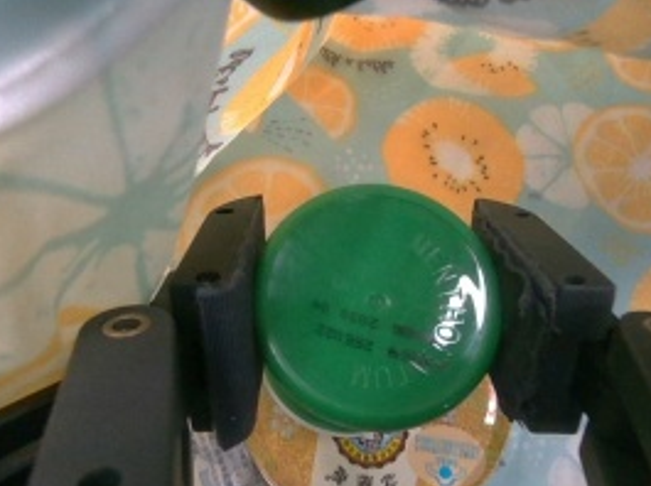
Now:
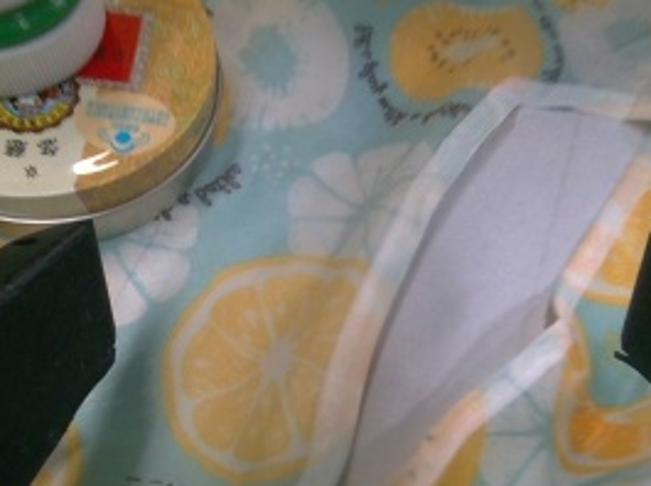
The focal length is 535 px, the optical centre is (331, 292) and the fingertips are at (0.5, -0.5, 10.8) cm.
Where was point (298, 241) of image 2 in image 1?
out of view
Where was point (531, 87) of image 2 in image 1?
out of view
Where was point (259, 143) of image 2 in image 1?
[519, 426]
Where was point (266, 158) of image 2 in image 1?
[525, 436]
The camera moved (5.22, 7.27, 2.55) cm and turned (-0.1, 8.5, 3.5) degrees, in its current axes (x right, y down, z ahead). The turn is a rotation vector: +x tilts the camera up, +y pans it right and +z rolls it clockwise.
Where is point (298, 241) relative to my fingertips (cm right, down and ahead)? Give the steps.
In image 1: out of view, so can't triangulate
Depth by eye ≈ 12.9 cm
Right of the camera = (x - centre x) × depth / focal length = (298 - 331) × 12.9 / 535 = -0.8 cm
Down from the camera = (y - centre y) × depth / focal length = (241 - 292) × 12.9 / 535 = -1.2 cm
From the fingertips = (right, down, depth) - fingertips = (-0.8, -1.2, 12.9) - (0.5, -0.5, 10.8) = (-1.3, -0.7, 2.1) cm
Between the fingers? no
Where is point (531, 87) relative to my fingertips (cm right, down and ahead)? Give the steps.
In image 1: out of view, so can't triangulate
Depth by eye ≈ 15.5 cm
Right of the camera = (x - centre x) × depth / focal length = (531 - 331) × 15.5 / 535 = 5.8 cm
Down from the camera = (y - centre y) × depth / focal length = (87 - 292) × 15.5 / 535 = -5.9 cm
From the fingertips = (right, down, depth) - fingertips = (5.8, -5.9, 15.5) - (0.5, -0.5, 10.8) = (5.3, -5.4, 4.7) cm
Between the fingers? no
